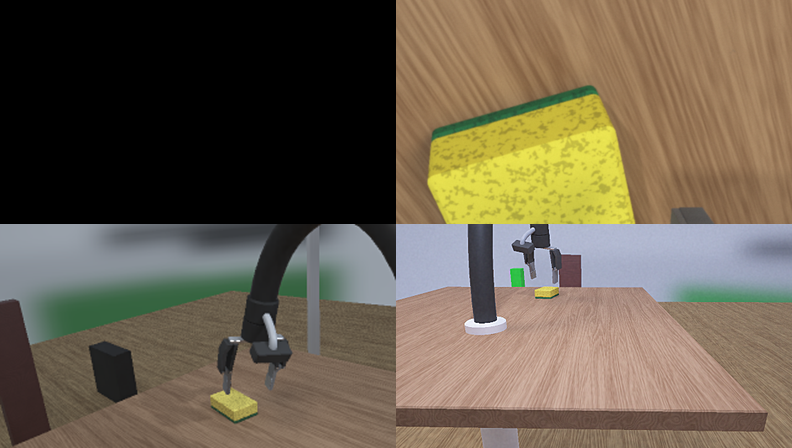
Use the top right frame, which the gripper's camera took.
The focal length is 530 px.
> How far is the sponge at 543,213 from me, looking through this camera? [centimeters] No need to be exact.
Roughly 18 centimeters.
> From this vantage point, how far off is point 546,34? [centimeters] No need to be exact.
Roughly 18 centimeters.
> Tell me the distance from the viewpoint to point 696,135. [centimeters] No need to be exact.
Roughly 21 centimeters.
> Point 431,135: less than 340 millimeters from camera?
Yes.
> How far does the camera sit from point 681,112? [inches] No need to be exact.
Roughly 8 inches.
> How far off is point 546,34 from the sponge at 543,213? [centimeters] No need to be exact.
Roughly 6 centimeters.
